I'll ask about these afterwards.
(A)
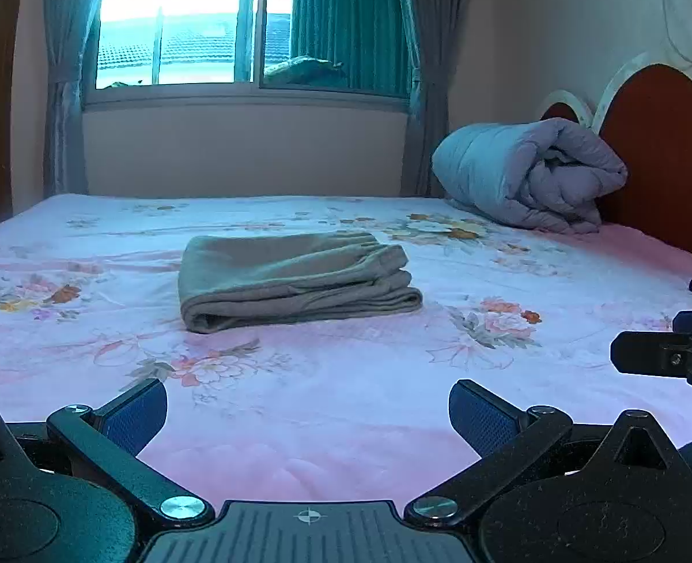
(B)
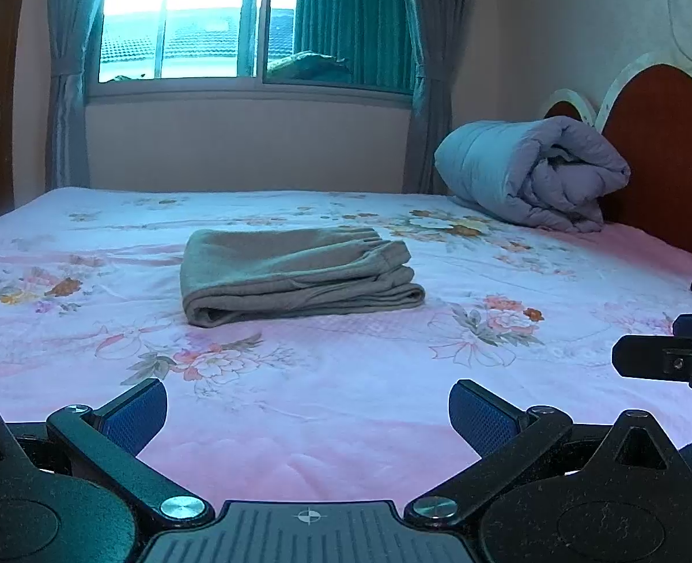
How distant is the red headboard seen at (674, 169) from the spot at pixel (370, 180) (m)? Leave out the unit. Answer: 1.38
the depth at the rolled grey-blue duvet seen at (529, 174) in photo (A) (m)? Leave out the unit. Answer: 1.12
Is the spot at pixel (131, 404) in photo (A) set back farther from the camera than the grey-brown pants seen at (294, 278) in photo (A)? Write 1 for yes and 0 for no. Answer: 0
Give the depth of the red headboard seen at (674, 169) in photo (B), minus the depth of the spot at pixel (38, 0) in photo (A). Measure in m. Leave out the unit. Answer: -0.30
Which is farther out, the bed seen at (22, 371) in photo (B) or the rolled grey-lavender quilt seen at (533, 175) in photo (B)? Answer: rolled grey-lavender quilt
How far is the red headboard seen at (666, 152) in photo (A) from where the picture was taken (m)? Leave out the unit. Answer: 1.02
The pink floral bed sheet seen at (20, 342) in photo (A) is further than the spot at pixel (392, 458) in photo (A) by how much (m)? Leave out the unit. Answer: 0.09
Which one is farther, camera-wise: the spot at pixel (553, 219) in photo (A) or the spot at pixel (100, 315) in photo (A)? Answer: spot at pixel (553, 219) in photo (A)
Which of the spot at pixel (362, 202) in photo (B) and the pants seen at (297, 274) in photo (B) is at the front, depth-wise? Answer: pants seen at (297, 274) in photo (B)
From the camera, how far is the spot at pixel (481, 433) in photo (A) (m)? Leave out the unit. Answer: 0.12
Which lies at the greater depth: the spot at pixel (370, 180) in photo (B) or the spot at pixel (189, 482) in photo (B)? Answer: spot at pixel (370, 180) in photo (B)
